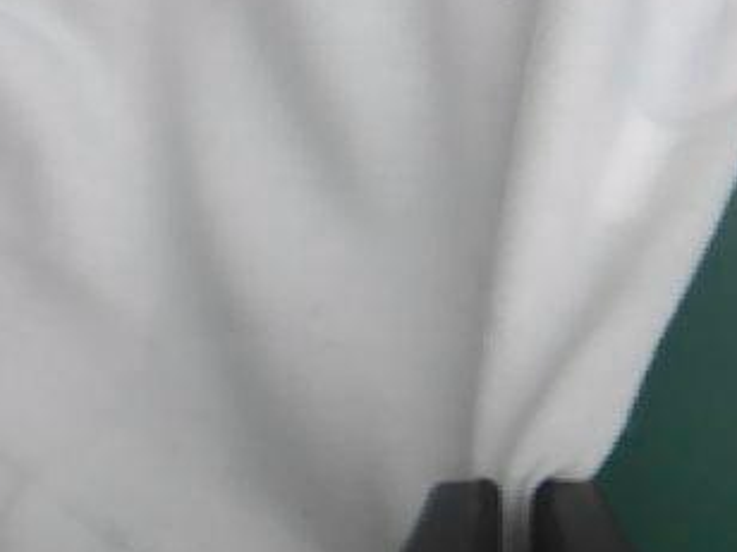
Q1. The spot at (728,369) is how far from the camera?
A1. Around 0.262 m.

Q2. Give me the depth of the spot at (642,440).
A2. Depth: 0.266 m.

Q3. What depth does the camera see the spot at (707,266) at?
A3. Close to 0.260 m.

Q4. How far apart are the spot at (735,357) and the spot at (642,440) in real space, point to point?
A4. roughly 0.029 m

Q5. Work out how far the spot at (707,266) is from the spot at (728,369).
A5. Approximately 0.024 m.

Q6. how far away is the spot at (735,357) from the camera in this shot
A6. Its depth is about 0.261 m.

